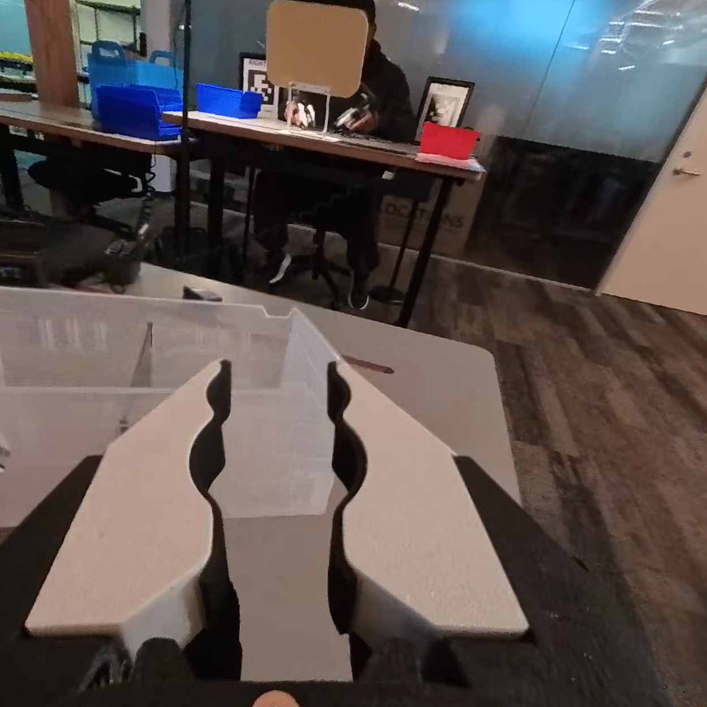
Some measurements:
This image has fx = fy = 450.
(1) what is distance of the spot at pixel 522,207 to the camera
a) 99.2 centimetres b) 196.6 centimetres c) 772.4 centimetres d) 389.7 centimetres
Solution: d) 389.7 centimetres
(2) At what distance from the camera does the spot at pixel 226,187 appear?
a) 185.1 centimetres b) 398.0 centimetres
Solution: b) 398.0 centimetres
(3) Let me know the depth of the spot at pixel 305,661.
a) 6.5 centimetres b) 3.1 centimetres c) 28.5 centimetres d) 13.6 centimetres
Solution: c) 28.5 centimetres
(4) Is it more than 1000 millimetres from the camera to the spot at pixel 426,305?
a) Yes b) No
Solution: a) Yes
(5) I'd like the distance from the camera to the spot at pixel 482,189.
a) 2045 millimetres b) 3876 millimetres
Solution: b) 3876 millimetres
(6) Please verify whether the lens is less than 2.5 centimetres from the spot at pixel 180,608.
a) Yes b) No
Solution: b) No
